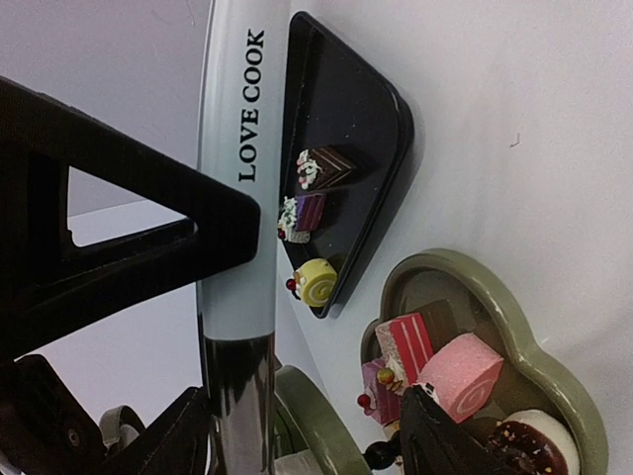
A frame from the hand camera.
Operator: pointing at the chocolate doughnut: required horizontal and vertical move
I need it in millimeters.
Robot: 125 millimeters to the right / 75 millimeters down.
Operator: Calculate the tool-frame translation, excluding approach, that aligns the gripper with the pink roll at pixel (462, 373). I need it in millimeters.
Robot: 96 millimeters to the right / 69 millimeters down.
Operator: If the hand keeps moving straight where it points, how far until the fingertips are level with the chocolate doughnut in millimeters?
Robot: About 10 millimeters.
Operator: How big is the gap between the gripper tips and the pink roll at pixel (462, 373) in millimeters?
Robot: About 134 millimeters.
